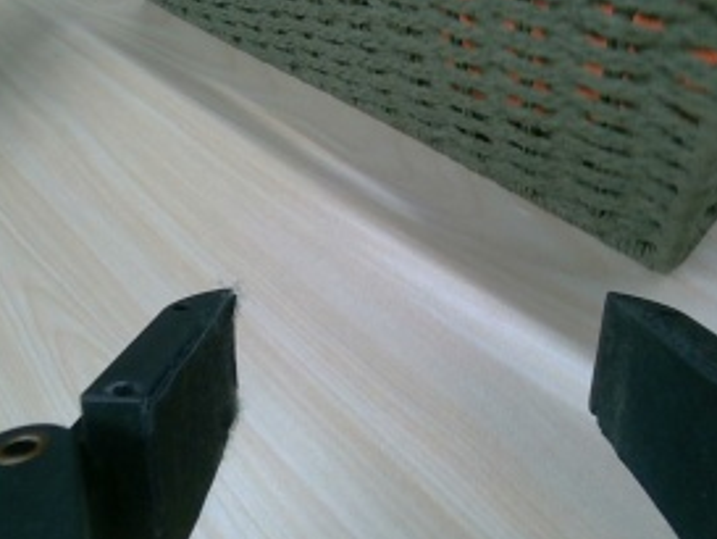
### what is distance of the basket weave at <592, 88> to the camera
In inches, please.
About 6.4 inches

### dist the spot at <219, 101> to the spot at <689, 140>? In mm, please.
About 248 millimetres

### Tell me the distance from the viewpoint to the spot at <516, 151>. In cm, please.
About 21.4 centimetres

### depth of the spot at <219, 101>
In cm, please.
About 32.6 centimetres

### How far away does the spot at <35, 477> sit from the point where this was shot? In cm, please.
About 6.0 centimetres

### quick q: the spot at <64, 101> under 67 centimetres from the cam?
Yes

